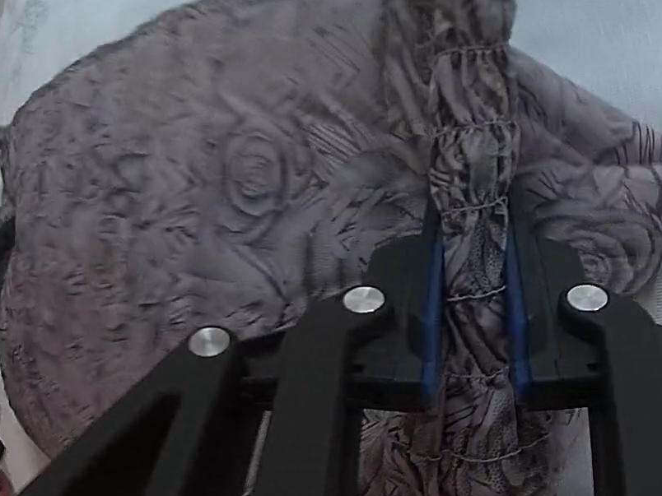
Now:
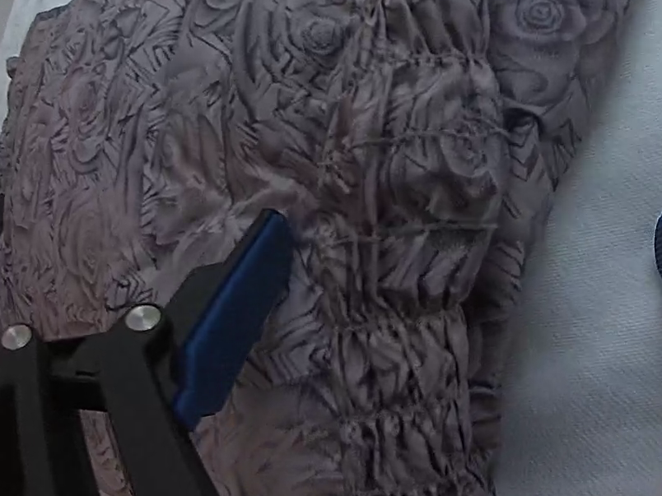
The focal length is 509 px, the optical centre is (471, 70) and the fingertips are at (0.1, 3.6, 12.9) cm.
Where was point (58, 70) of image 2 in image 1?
[57, 182]
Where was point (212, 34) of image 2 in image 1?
[246, 245]
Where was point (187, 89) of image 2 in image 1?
[220, 300]
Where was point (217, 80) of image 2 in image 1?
[258, 300]
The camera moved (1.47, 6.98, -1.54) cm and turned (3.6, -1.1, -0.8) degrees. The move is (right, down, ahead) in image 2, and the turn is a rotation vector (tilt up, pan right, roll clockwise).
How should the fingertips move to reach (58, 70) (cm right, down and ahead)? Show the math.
In image 1: (57, 182)
Lens distortion: too large to triangulate
Depth: about 20.6 cm
Right of the camera: about -22.1 cm
Down from the camera: about 0.0 cm
Offset = (right, down, depth) - fingertips = (-22.1, 0.0, 20.6) - (0.1, 3.6, 12.9) = (-22.2, -3.6, 7.7) cm
If I closed now, would that point be between the fingertips? no
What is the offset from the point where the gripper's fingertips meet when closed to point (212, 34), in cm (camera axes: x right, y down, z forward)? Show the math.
In image 1: (246, 245)
Lens distortion: too large to triangulate
Depth: about 14.9 cm
Right of the camera: about -8.4 cm
Down from the camera: about -1.2 cm
Offset = (right, down, depth) - fingertips = (-8.4, -1.2, 14.9) - (0.1, 3.6, 12.9) = (-8.5, -4.8, 2.0) cm
If I closed now, would that point be between the fingertips? no
